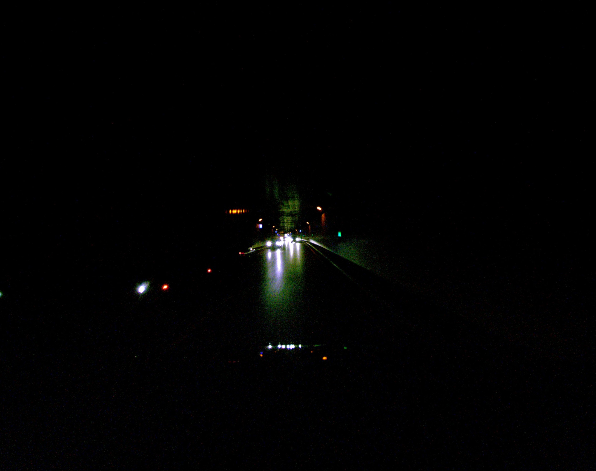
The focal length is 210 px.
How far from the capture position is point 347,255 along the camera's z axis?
37.7 ft

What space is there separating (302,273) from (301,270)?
762 millimetres

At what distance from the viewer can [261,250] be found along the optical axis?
25861 mm

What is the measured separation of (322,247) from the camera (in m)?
23.5

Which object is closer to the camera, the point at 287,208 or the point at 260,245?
the point at 287,208

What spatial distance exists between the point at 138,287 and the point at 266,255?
15.5 m

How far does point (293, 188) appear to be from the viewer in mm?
12927

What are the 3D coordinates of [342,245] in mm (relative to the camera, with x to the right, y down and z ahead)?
(2637, 447, 12865)

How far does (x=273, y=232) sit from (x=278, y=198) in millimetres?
40561

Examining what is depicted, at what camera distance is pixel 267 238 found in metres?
42.7

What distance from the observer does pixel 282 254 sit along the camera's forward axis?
63.9ft

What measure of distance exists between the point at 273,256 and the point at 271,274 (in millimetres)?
8450

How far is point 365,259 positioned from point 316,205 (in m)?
13.5

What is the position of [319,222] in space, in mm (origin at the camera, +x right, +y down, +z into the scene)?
(2645, -2005, 27321)

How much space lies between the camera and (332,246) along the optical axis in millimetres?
16821

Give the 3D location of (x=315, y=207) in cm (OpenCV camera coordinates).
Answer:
(173, -324, 2214)

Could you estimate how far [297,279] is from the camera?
7989 mm

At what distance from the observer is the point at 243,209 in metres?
8.85

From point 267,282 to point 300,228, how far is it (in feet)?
229
